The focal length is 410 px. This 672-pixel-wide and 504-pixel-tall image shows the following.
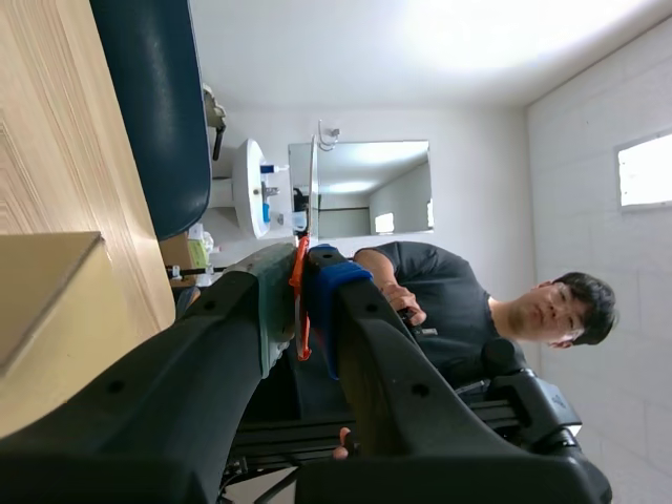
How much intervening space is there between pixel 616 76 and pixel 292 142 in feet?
6.418

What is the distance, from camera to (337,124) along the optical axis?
2.869 meters

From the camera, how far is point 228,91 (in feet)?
8.122

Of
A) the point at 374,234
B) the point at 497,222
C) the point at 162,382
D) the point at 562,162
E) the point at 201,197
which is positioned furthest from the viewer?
the point at 374,234

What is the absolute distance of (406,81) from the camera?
246.0cm

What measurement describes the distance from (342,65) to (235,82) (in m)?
0.637

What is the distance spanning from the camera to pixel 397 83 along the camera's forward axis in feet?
8.159

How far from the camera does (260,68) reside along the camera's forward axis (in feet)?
7.296

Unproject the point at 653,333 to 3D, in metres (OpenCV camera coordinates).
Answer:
(1.615, 0.434, 2.100)

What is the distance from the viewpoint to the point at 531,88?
264.0 centimetres

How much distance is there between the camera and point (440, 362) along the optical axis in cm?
105.5

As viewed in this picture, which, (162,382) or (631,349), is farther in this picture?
(631,349)

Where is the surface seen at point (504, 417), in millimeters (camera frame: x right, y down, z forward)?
(352, 364, 884)

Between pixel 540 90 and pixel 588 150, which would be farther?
pixel 540 90

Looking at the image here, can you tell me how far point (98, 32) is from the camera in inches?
17.25

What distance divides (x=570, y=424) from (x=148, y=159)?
3.147ft

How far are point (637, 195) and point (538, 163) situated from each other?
850 millimetres

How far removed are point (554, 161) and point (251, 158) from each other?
6.474ft

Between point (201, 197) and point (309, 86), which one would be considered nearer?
point (201, 197)

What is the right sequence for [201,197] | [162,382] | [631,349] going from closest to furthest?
1. [162,382]
2. [201,197]
3. [631,349]

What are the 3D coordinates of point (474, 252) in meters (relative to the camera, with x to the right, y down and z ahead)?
(0.951, 0.020, 2.962)

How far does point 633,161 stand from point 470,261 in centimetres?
117.4

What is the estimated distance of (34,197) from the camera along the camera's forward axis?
0.299 metres
